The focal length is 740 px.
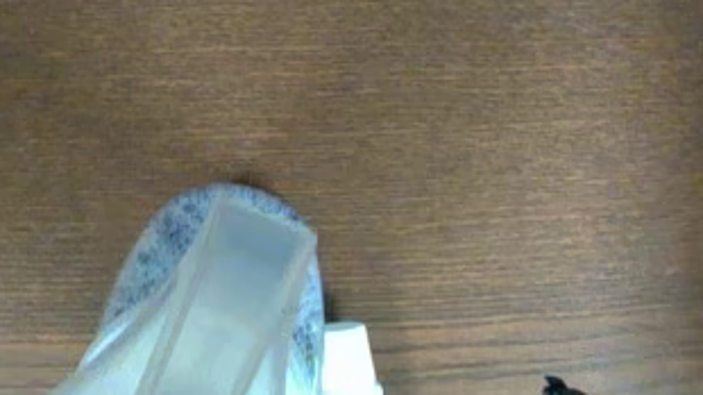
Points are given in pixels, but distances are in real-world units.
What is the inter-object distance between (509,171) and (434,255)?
0.04m

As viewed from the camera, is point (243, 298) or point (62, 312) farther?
point (62, 312)

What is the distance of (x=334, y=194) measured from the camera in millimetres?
250

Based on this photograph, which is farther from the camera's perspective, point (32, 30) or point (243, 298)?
point (32, 30)

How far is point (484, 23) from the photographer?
255mm

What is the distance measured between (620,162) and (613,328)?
0.05 meters

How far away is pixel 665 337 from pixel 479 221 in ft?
0.23

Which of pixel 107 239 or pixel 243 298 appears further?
pixel 107 239

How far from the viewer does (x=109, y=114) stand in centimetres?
24.6

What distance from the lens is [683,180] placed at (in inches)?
10.16

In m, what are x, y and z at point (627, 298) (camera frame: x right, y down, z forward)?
(0.088, 0.033, 0.256)

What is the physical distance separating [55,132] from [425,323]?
14.2 centimetres

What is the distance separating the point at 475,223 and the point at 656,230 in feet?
0.19

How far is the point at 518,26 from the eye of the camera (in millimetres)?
256

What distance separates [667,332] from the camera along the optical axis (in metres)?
0.26

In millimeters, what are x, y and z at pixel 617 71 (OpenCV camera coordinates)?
(87, -42, 258)

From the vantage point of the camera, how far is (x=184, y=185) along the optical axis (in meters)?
0.25

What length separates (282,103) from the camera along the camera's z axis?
0.25 m

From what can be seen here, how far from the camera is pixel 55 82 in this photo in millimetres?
245

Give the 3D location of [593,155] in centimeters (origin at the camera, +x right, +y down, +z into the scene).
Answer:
(7.8, -1.4, 25.6)

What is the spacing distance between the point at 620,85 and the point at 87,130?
18.1 cm
